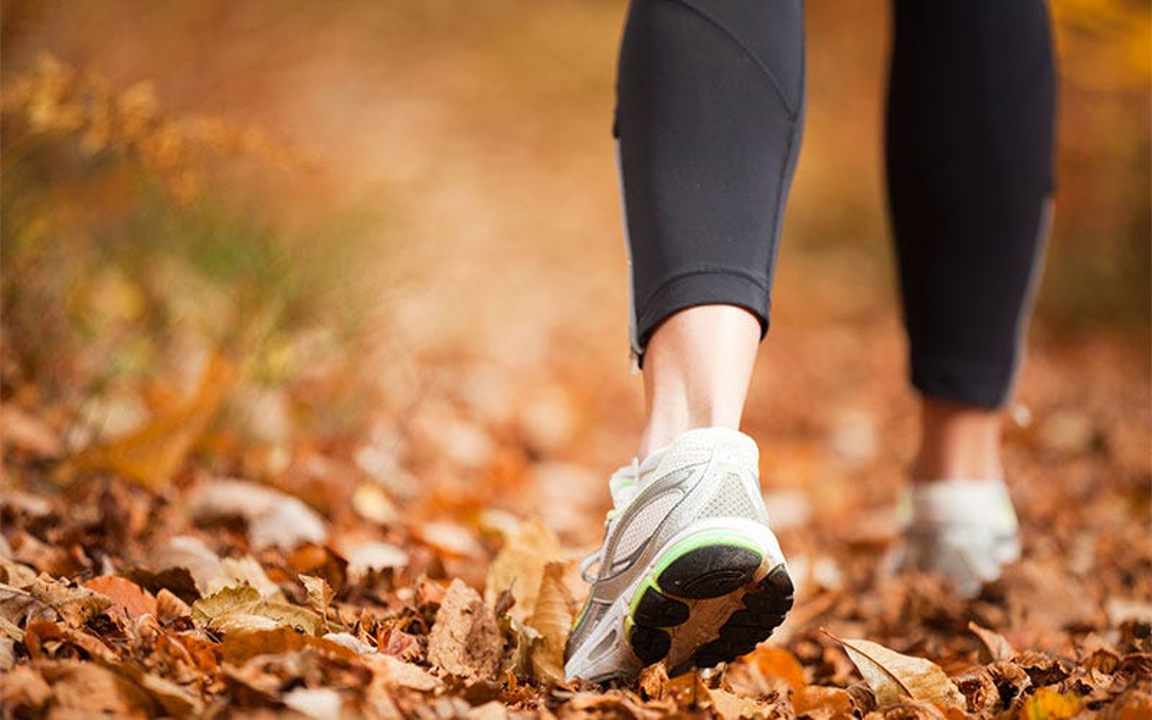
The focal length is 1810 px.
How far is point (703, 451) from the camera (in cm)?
115.6
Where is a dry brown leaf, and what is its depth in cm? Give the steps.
Pixel: (163, 434)
Endpoints: (79, 468), (234, 378)
Size in pixels = √((234 − 79)² + (468 − 378)²) = 179 px
Actual size ≈ 15.7 cm
Depth = focal length × actual size ÷ size in pixels = 1810 × 15.7 ÷ 179 = 158.8 cm
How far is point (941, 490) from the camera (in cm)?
161.0
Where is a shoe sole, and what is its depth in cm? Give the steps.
Pixel: (702, 586)
Endpoints: (625, 627), (786, 573)
Size in pixels = √((786 − 625)² + (627 − 573)²) = 170 px
Actual size ≈ 10.7 cm
Depth = focal length × actual size ÷ size in pixels = 1810 × 10.7 ÷ 170 = 113.9 cm
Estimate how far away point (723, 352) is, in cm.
118.0
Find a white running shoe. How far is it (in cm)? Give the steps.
Pixel: (683, 563)
Endpoints: (625, 678), (746, 437)
Size in pixels = √((746 − 625)² + (678 − 437)²) = 270 px
Actual size ≈ 17.3 cm
Depth = focal length × actual size ÷ size in pixels = 1810 × 17.3 ÷ 270 = 116.0 cm
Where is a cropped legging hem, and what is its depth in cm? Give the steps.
Pixel: (700, 295)
Endpoints: (637, 316), (766, 282)
Size in pixels = √((766 − 637)² + (316 − 282)²) = 133 px
Actual size ≈ 8.8 cm
Depth = focal length × actual size ÷ size in pixels = 1810 × 8.8 ÷ 133 = 119.8 cm
